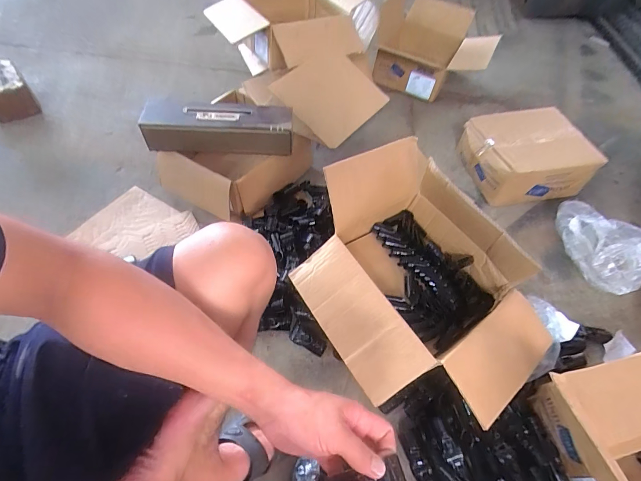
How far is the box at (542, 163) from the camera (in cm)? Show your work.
Edge pixels: (464, 165), (597, 148)
Real span ≈ 43.3 cm
Span in the image = sqrt((597 - 464)^2 + (165 - 148)^2) = 134 px
Focal length ≈ 340 px
Depth = focal length * real span / span in the image = 340 * 43.3 / 134 = 109.9 cm
